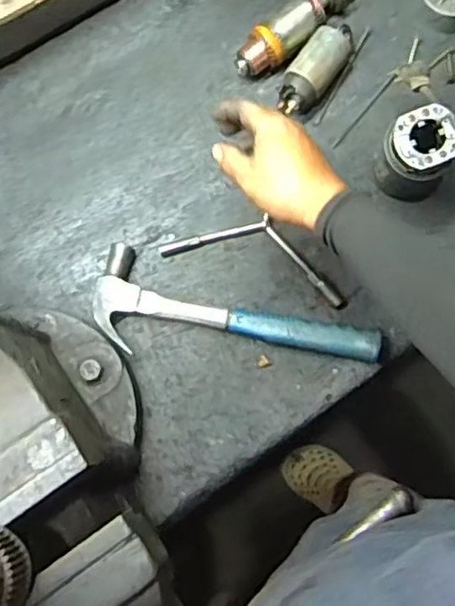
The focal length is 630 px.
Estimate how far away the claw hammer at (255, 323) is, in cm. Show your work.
Edges: (105, 268), (378, 361)
True size across the line of sight ~ 33.1 cm
Size in pixels = sqrt((378 - 105)**2 + (361 - 268)**2) = 288 px
Depth = focal length * true size / size in pixels = 630 * 33.1 / 288 = 72.4 cm
